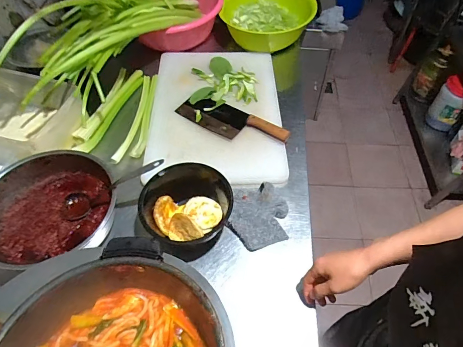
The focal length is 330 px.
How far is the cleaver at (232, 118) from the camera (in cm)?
79.9
